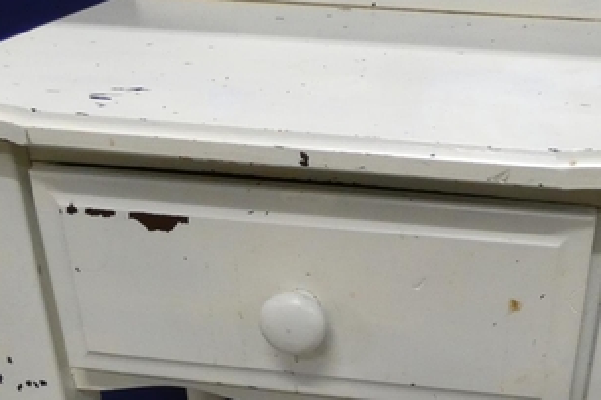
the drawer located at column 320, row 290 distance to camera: 84.2 centimetres.
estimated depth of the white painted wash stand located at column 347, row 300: 84.2 centimetres.
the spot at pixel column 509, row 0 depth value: 102.5 centimetres.
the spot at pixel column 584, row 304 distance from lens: 81.9 centimetres.
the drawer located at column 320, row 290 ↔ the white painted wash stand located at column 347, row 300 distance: 1.8 centimetres.
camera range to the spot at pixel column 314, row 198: 82.0 centimetres.
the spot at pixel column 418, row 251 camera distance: 81.9 centimetres.
